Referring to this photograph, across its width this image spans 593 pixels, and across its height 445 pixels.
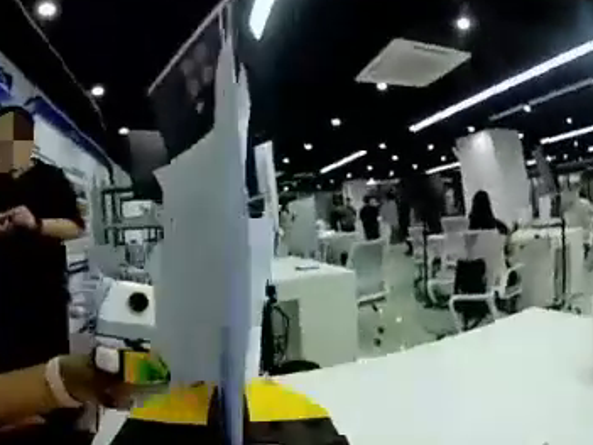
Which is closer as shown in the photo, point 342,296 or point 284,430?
point 284,430

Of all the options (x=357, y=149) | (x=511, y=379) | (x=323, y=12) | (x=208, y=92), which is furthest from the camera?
(x=357, y=149)

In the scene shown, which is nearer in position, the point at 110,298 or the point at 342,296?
the point at 110,298

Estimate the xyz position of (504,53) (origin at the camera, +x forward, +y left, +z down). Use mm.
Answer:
(3224, -2476, -1861)

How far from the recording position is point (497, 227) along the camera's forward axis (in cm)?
260.0

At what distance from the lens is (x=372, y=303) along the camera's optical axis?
2861 mm

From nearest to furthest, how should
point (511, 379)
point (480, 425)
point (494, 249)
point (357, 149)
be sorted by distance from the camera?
point (480, 425), point (511, 379), point (494, 249), point (357, 149)

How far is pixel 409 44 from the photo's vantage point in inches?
107.64

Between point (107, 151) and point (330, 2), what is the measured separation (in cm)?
404.9

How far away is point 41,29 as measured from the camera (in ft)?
7.01

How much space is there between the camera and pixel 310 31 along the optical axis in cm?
297.0

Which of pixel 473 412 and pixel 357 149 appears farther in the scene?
pixel 357 149

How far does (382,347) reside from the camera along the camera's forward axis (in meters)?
2.73

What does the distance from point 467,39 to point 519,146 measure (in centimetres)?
324.4

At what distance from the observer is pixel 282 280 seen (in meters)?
2.05

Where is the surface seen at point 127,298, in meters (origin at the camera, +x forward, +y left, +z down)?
(0.332, 0.172, 0.080)

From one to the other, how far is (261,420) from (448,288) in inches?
100.31

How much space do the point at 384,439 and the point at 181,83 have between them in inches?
38.89

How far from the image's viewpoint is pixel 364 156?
5.30 meters

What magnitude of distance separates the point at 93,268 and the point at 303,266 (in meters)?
2.92

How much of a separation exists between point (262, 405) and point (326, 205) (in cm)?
501.3

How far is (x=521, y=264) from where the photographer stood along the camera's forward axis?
2708mm

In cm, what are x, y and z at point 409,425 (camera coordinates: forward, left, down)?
(46.9, -19.0, 30.8)
